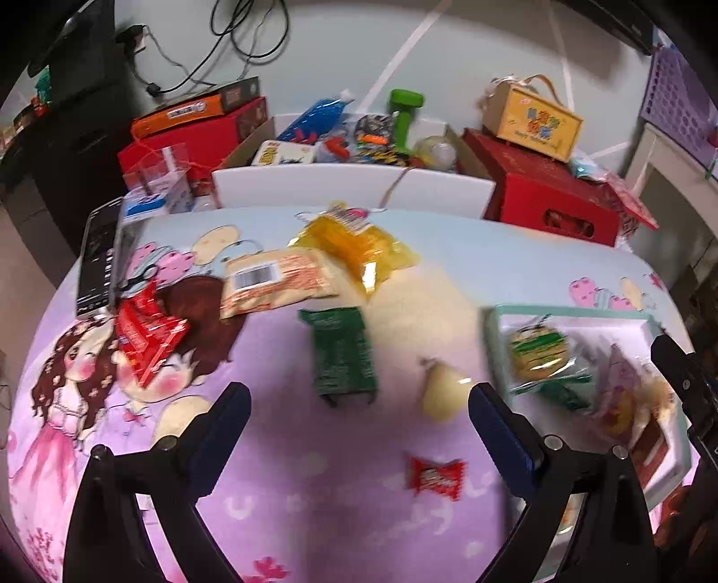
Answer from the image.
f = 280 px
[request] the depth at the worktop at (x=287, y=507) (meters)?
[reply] 0.144
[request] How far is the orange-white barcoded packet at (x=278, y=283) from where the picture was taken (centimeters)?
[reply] 21.4
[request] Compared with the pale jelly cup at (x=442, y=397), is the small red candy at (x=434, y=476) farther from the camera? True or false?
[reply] False.
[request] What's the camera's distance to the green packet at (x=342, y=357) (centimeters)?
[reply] 18.9
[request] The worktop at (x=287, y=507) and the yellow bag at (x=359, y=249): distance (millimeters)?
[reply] 210
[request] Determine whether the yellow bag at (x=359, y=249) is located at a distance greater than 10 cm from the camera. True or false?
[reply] True.
